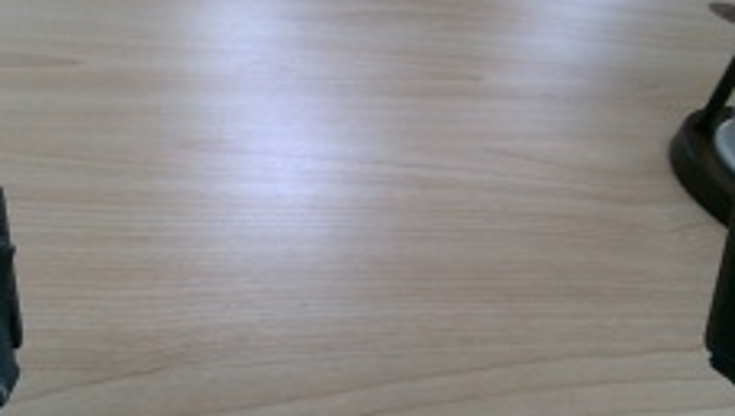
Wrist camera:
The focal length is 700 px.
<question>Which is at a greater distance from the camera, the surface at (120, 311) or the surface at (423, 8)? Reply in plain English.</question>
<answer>Of the surface at (120, 311) and the surface at (423, 8), the more distant from the viewpoint is the surface at (423, 8).</answer>
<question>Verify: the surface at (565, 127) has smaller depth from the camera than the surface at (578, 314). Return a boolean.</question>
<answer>false</answer>
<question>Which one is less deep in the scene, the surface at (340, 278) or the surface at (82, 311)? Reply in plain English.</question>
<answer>The nearer to the camera, of the surface at (340, 278) and the surface at (82, 311), is the surface at (82, 311).</answer>
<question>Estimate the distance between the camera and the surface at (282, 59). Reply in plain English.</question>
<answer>From the lens, the surface at (282, 59) is about 12 in away.</answer>
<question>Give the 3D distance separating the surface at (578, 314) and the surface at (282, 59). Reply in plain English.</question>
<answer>The distance separating the surface at (578, 314) and the surface at (282, 59) is roughly 6 in.</answer>
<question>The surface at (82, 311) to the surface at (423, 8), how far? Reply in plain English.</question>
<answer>The actual distance between the surface at (82, 311) and the surface at (423, 8) is close to 11 in.</answer>
